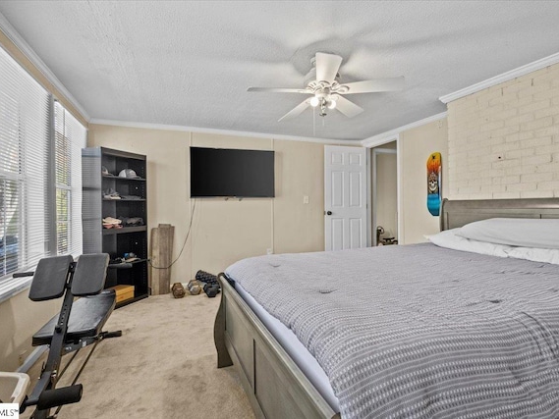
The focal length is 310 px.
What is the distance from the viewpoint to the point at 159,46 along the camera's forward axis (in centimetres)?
225

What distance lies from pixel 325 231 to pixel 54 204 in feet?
12.2

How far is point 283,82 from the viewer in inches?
112

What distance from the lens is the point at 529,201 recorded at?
2.59 m

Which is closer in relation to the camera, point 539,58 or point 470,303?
point 470,303

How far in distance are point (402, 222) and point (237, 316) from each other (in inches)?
135

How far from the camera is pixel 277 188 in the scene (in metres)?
4.99

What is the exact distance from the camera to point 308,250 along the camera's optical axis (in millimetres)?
5195

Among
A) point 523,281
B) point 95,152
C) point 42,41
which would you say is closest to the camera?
point 523,281

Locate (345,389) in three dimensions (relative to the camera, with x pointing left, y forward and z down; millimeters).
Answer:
(-165, 760, 448)

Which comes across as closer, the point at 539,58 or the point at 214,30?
the point at 214,30

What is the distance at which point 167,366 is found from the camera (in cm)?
223

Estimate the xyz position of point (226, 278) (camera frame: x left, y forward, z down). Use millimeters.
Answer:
(389, 2261, 506)

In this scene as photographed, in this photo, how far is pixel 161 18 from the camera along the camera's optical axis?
1.92 m

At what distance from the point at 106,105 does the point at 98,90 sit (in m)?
0.46

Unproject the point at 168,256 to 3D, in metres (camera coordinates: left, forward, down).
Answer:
(1.54, 4.29, 0.66)

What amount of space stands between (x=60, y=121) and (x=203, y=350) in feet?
8.64

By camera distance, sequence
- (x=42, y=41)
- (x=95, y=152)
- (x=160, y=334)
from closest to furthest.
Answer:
1. (x=42, y=41)
2. (x=160, y=334)
3. (x=95, y=152)

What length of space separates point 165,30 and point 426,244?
2.84 meters

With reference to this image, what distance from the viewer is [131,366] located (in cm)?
225

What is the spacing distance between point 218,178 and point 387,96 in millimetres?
2567

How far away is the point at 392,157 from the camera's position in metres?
6.41

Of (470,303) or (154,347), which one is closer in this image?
(470,303)
